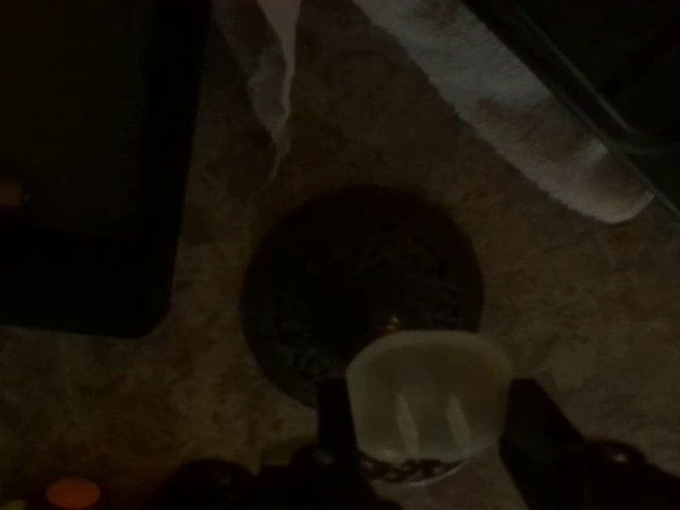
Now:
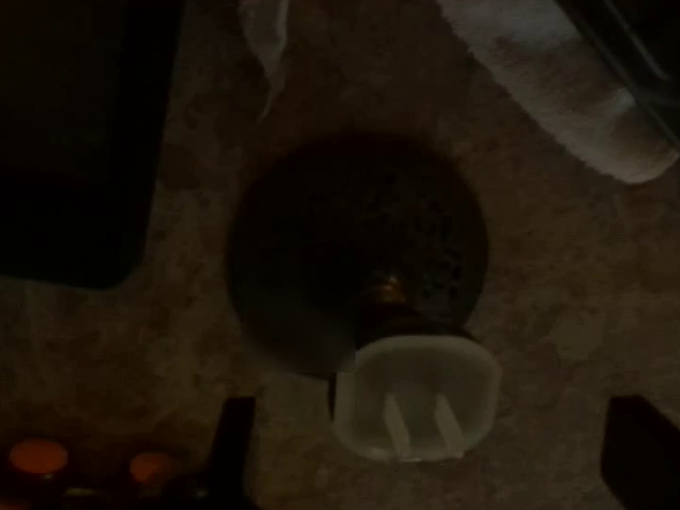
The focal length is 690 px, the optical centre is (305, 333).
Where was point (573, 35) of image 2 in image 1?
[547, 95]
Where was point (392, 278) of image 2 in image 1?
[394, 318]
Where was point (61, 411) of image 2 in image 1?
[93, 450]
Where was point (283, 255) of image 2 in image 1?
[294, 300]
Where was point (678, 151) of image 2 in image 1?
[652, 193]
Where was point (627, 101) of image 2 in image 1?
[601, 150]
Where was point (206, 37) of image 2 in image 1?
[218, 109]
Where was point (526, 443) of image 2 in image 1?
hidden
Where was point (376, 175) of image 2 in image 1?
[376, 224]
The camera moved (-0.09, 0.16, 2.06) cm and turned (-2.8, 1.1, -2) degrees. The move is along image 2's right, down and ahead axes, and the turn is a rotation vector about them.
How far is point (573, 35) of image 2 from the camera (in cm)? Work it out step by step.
Same point in image 1: (547, 95)
Lens distortion: small
Without the rotation = (547, 95) rotated by (2.8, -1.1, 2) degrees = (545, 67)
Disparity in y = 67 - 35 = 32 px
Pixels from centre = 67 - 333 = -266 px
Depth = (focal length · move down - pixels from centre · move ahead) / disparity = (690 · 0.16 - (-266) · 2.06) / 32 = (110.4 - (-547.96)) / 32 = 658.36 / 32 = 20.6 cm
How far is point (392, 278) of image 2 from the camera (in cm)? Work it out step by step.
Same point in image 1: (394, 318)
Lens distortion: small
Without the rotation = (394, 318) rotated by (2.8, -1.1, 2) degrees = (382, 287)
Disparity in x = 382 - 392 = -10 px
Pixels from centre = 382 - 305 = 77 px
Depth = (focal length · move right - pixels from centre · move ahead) / disparity = (690 · (-0.09) - 77 · 2.06) / (-10) = (-62.1 - 158.62) / (-10) = -220.72 / (-10) = 22.1 cm
